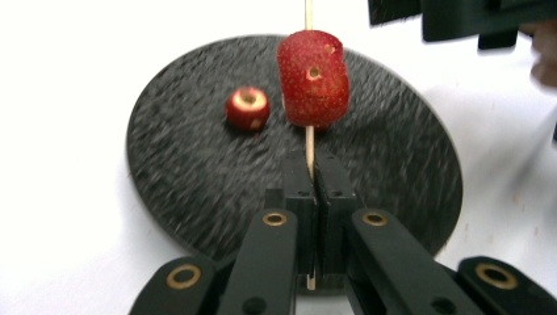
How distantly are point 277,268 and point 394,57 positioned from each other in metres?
0.301

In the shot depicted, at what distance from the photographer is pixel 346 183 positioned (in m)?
0.080

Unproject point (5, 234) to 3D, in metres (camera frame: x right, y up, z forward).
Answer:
(-0.134, -0.038, 0.139)

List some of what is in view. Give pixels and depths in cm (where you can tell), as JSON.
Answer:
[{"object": "thin wooden skewer", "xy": [309, 141]}, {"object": "round black plate", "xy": [394, 163], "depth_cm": 18.9}]

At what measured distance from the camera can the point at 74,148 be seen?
6.84 inches

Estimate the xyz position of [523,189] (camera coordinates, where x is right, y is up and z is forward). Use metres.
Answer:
(0.180, -0.024, 0.208)

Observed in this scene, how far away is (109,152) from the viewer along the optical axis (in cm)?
17.6

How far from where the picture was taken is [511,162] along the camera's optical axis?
0.738 feet

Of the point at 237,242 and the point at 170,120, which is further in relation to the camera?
the point at 170,120

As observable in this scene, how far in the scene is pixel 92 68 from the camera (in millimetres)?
219

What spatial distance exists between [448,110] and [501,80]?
10.3cm

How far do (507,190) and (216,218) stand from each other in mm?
208

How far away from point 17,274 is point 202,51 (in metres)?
0.172

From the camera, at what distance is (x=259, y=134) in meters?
0.191

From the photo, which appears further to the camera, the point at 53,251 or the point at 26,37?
the point at 26,37

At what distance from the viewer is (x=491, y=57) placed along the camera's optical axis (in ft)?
1.083

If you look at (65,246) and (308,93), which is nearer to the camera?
(308,93)

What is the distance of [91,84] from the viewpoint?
0.209m
